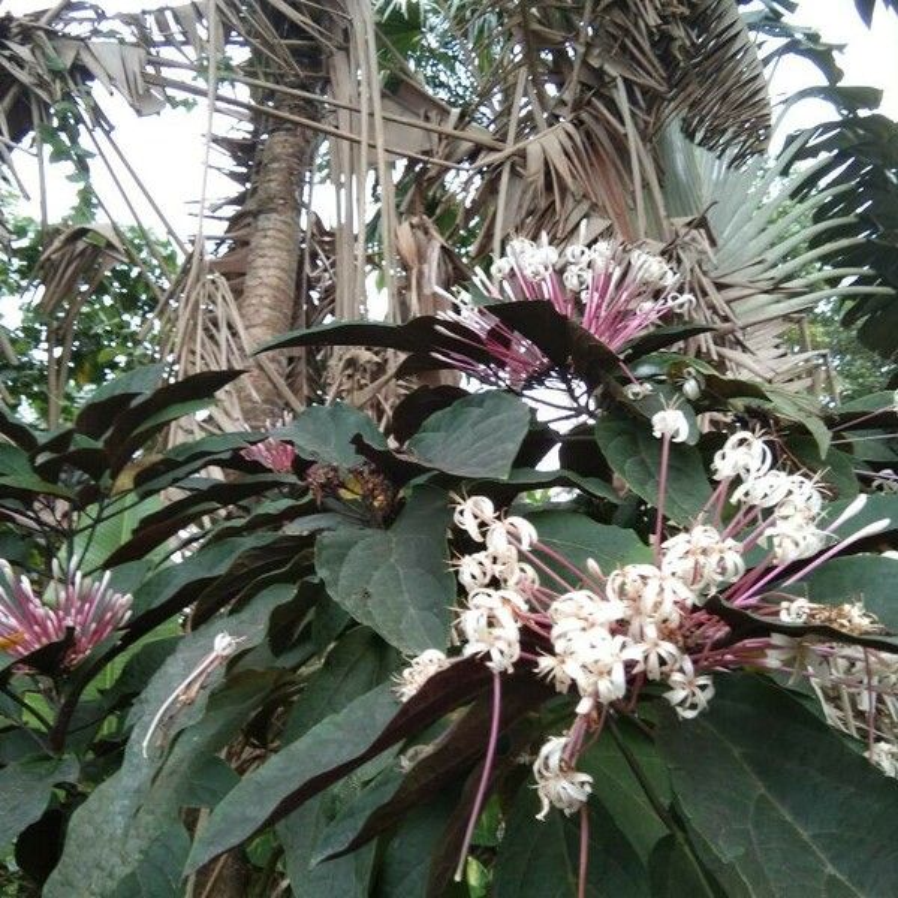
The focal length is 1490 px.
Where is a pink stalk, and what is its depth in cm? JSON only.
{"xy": [482, 776], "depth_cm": 67.8}
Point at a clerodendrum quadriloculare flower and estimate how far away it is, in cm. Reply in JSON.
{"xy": [666, 615], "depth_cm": 64.6}
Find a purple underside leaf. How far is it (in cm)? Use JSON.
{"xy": [331, 755], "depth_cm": 67.2}
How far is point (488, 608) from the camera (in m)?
0.661
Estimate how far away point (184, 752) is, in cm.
81.6
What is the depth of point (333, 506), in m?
0.920
